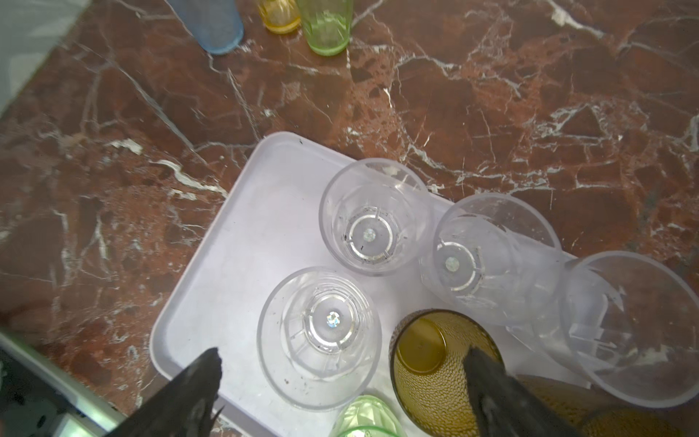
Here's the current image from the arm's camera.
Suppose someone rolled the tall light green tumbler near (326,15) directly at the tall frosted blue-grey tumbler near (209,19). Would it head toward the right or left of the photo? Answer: Left
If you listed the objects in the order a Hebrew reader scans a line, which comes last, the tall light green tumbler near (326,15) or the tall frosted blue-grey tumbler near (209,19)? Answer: The tall frosted blue-grey tumbler
